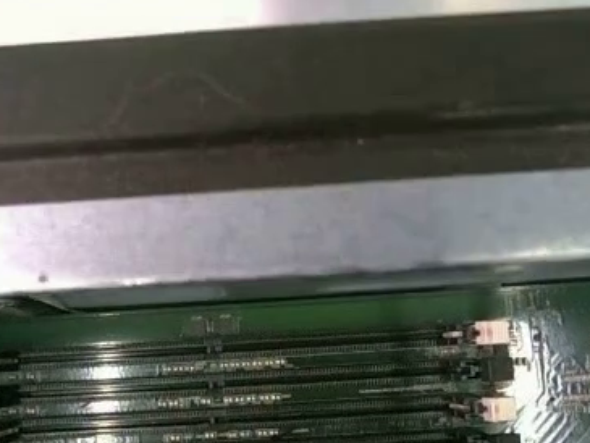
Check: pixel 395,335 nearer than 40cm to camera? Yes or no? Yes
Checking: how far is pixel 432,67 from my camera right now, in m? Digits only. 0.048
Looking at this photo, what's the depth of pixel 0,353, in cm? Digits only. 18.7
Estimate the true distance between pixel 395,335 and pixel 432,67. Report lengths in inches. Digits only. 6.0
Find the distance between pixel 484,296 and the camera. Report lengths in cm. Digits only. 19.6
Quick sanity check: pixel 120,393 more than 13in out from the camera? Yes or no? No
